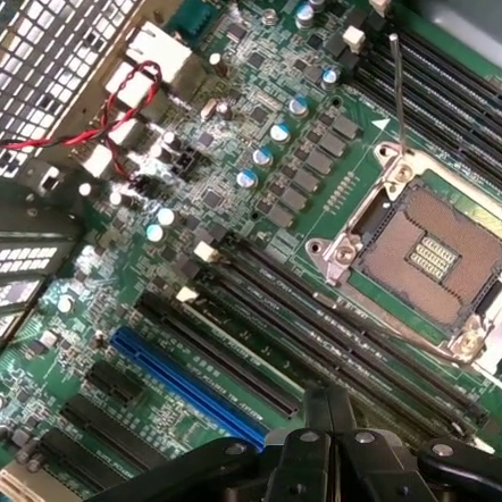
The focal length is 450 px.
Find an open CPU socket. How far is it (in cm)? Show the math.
Pixel: (435, 252)
Edge pixels: (386, 327), (484, 192)
Span in the image = sqrt((484 - 386)**2 + (327 - 192)**2) = 167 px
Real span ~ 7.8 cm
Distance = focal length * real span / span in the image = 450 * 7.8 / 167 = 21.0 cm
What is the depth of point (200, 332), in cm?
20.9
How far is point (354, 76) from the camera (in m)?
0.207
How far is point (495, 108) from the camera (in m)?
0.208
